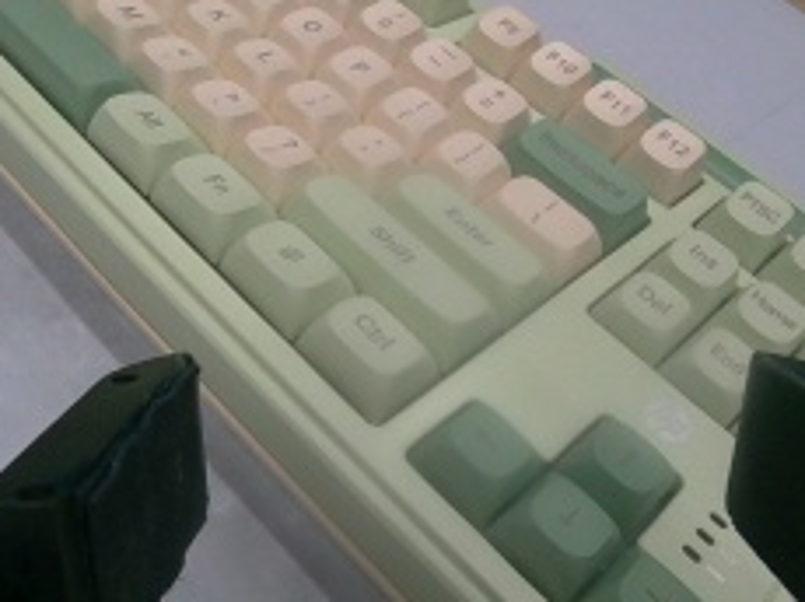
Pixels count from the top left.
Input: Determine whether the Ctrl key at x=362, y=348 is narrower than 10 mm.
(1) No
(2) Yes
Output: 1
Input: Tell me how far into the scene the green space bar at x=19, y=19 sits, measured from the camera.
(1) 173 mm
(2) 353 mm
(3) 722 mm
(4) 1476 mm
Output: 1
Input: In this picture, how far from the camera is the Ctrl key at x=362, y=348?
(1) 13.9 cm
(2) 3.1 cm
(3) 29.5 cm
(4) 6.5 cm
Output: 1
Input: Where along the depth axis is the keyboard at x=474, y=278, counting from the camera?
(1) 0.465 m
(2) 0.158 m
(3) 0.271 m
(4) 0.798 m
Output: 2
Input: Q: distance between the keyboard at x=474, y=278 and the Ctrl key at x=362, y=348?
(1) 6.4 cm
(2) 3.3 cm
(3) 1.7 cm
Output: 2
